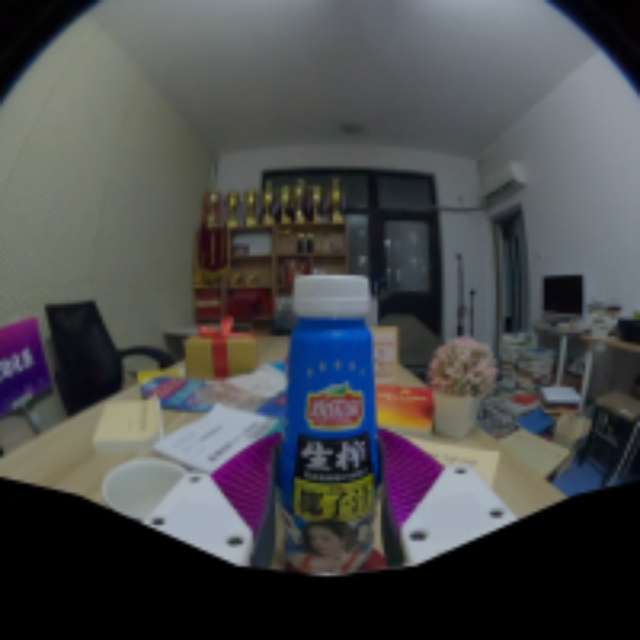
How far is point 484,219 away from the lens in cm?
329.9

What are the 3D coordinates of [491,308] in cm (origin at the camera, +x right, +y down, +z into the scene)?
(240.9, -16.2, 341.4)

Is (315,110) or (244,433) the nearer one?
(244,433)

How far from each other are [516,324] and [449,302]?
1009 mm

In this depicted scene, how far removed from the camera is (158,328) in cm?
238.0

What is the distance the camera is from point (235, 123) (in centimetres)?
249.9

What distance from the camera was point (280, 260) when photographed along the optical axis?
3193 mm

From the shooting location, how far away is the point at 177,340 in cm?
274.9

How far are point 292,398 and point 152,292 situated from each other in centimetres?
266.4

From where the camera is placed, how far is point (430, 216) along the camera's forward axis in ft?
11.007

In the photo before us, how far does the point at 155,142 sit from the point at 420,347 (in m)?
3.265

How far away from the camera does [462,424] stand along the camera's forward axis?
384 mm

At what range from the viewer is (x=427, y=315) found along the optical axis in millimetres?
3483

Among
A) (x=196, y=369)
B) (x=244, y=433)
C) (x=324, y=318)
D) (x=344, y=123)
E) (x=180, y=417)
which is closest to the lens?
(x=324, y=318)

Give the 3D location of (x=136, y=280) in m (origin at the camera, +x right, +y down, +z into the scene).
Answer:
(-1.572, -0.342, 1.988)

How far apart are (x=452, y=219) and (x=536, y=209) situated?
1334mm

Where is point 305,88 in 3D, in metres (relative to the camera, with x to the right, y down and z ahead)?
(-0.159, -2.223, 1.965)

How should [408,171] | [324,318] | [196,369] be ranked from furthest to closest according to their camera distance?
1. [408,171]
2. [196,369]
3. [324,318]

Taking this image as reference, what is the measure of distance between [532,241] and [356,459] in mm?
3286

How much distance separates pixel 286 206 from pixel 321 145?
1088mm

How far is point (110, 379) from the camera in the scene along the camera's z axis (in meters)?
1.225

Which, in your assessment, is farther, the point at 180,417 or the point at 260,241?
the point at 260,241
